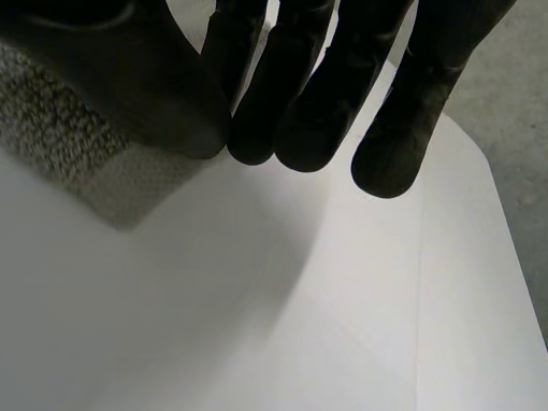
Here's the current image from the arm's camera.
In this image, the depth of the point at (532, 351) is roughly 29.2 cm.
Of the point at (472, 258) and the point at (106, 402), the camera is farther from the point at (472, 258).
Measured in 3D, the distance from the point at (92, 398) to the point at (106, 402) is 0.4 cm.
In this image, the depth of the point at (534, 174) is roughly 63.7 cm.
The picture puts the point at (52, 317) at a depth of 10.0 cm.
The depth of the point at (547, 46) is 56.1 cm.
Measured from the camera, the point at (92, 398) is 9.8 cm away.
